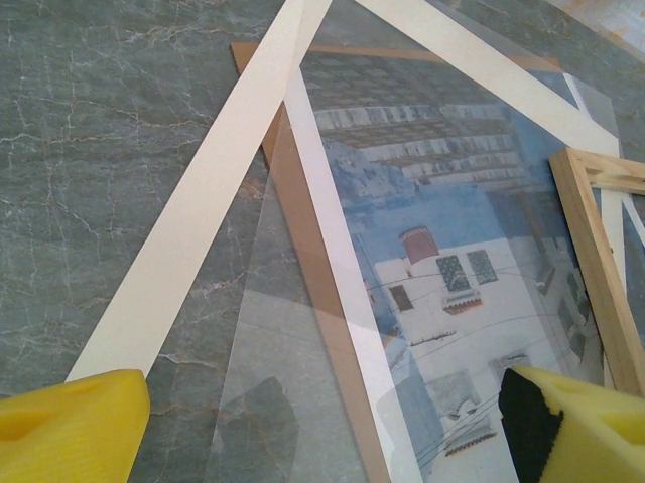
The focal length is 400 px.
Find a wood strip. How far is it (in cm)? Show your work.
Location: (615, 319)
Edge pixels: (584, 279), (616, 269)
Size in the image = √((616 - 584)² + (279 - 269)²) = 34 px
Physical size ≈ 2.1 cm
Depth = focal length × physical size / size in the image = 400 × 2.1 / 34 = 24.7 cm
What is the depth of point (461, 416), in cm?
20.1
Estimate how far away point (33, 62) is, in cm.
17.2
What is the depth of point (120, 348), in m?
0.151
